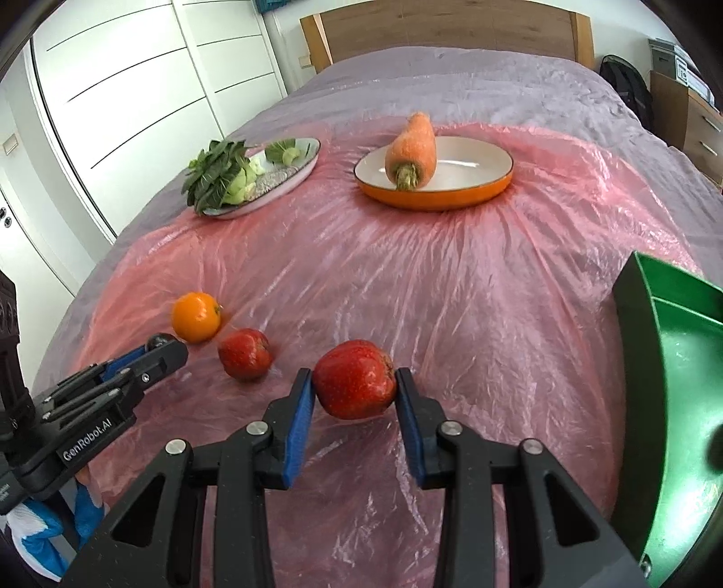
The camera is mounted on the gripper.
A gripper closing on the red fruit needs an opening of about 32 millimetres.
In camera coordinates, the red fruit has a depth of 101 millimetres.
